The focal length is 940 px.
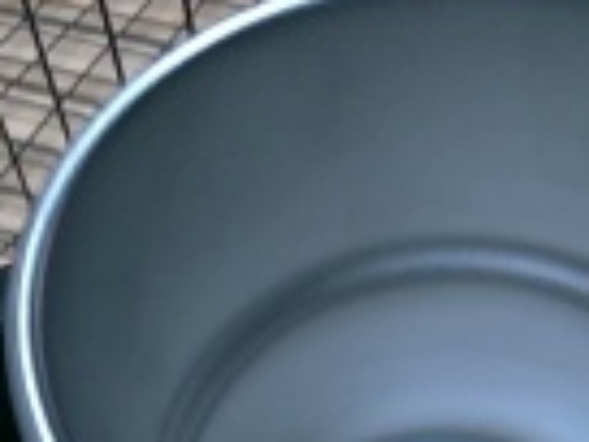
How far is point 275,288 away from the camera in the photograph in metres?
0.101

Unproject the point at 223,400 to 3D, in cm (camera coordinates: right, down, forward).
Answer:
(-0.8, 2.0, 10.2)

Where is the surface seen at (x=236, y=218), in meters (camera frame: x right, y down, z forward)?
(-0.006, 0.000, 0.094)

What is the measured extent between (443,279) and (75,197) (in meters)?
0.047

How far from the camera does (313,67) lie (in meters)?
0.090

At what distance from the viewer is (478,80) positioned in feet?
0.305

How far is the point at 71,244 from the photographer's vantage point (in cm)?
7.5

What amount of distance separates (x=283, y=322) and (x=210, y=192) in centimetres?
2.0

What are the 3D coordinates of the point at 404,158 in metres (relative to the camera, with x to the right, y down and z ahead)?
(0.012, -0.006, 0.098)

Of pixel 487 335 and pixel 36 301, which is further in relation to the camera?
pixel 487 335

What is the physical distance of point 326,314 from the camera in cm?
10.6

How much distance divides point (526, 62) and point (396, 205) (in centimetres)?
2.1

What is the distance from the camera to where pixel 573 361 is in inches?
4.21

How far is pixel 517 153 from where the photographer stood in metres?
0.097

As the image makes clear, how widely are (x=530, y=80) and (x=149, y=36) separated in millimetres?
162

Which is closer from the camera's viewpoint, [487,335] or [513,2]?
[513,2]

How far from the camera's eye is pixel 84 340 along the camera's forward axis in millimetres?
77

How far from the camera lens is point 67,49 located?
24.0 cm

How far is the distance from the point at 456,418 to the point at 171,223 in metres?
0.050

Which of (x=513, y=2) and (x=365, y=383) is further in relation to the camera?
(x=365, y=383)
